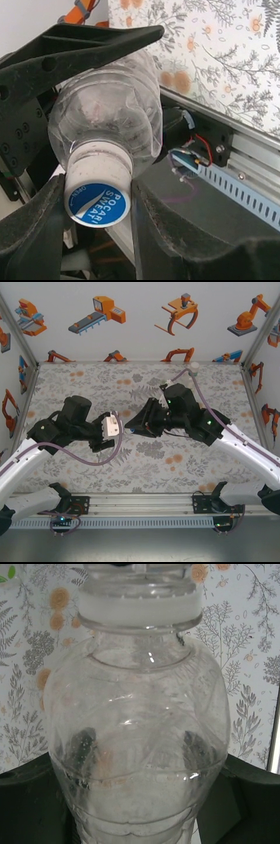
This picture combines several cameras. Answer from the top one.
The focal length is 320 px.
Q: I need to know whether the small white round screw cap located at 96,192 is less than 2 inches from the hand's fingertips. (yes/no)
A: yes
